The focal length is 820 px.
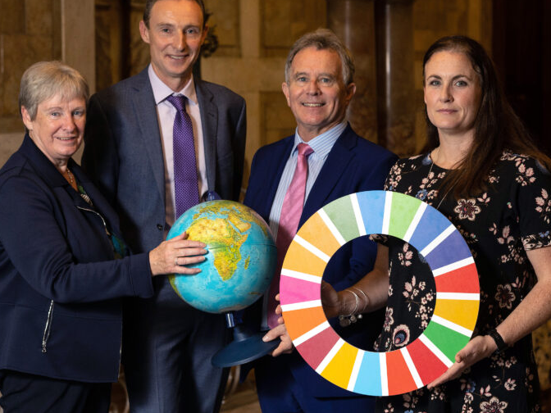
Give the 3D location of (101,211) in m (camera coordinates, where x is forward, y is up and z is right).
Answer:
(2.78, -0.02, -0.59)

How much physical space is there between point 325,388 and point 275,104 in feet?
20.2

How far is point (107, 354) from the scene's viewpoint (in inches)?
104

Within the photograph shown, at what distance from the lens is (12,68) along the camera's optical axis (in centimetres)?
471

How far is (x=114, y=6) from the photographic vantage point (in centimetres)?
676

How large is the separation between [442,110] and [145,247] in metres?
1.27

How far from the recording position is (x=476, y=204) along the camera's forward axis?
7.39 feet

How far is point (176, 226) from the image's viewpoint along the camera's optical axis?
2616 millimetres

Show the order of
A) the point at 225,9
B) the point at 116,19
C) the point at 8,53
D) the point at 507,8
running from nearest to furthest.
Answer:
the point at 8,53
the point at 116,19
the point at 225,9
the point at 507,8

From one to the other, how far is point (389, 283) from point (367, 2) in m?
4.58

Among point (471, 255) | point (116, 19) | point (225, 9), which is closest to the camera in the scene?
point (471, 255)

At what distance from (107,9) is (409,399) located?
5145 millimetres

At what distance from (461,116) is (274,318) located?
97 centimetres

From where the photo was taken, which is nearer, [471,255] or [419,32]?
[471,255]

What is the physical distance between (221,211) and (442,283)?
0.72 meters

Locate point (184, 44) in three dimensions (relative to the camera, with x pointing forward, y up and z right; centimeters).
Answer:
(302, 60, -33)

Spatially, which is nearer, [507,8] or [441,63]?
[441,63]

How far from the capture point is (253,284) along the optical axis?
256 centimetres

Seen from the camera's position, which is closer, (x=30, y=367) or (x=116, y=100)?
(x=30, y=367)

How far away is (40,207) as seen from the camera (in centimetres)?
251

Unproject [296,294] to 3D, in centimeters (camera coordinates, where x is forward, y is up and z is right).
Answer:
(244, -26, 6)

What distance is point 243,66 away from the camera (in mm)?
8304

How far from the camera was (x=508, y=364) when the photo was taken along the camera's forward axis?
2.27 meters
